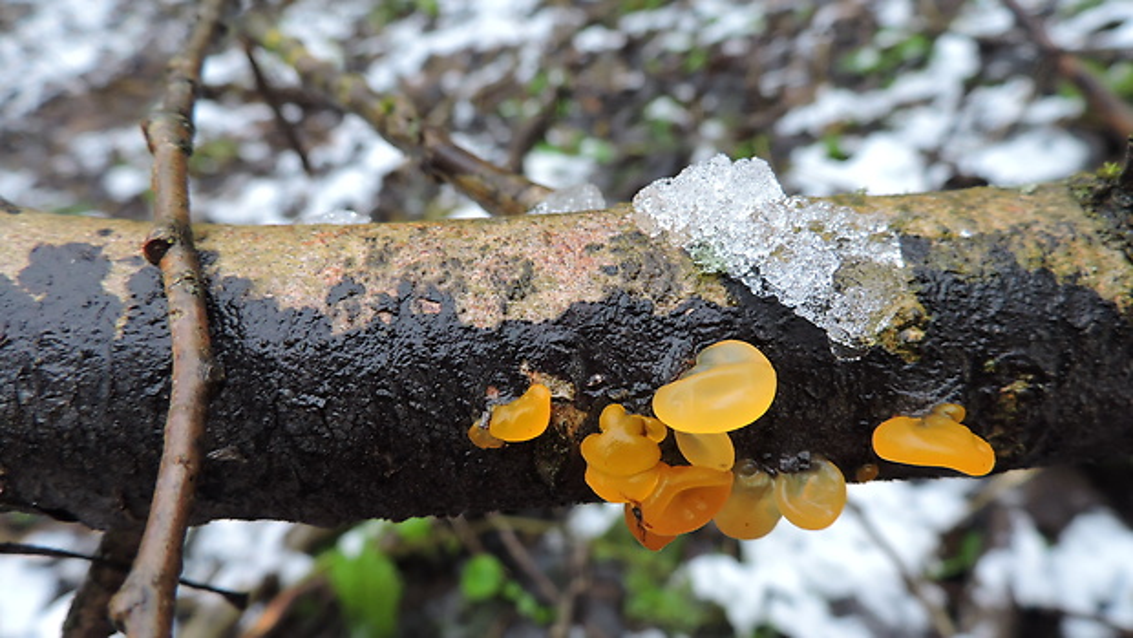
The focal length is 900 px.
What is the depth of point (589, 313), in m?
0.086
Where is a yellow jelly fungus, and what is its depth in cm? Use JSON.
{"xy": [719, 390], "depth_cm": 8.2}
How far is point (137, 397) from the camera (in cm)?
8.3
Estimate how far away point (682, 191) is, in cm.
9.1
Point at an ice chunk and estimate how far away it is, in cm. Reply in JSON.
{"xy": [781, 244], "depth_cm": 8.8}
